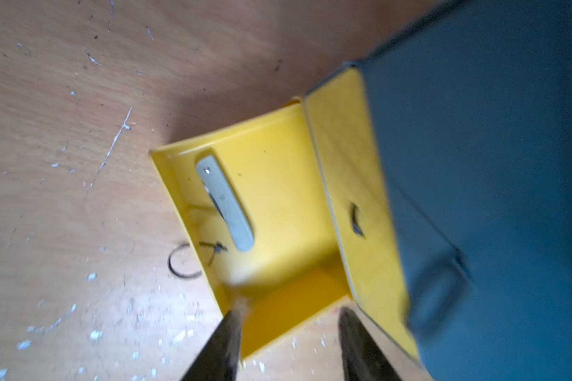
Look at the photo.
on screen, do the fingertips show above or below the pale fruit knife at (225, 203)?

Below.

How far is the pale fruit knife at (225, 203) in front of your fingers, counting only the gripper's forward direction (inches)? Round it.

6

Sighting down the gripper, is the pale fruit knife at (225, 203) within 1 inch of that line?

Nope.

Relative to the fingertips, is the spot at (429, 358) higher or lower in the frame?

Lower.

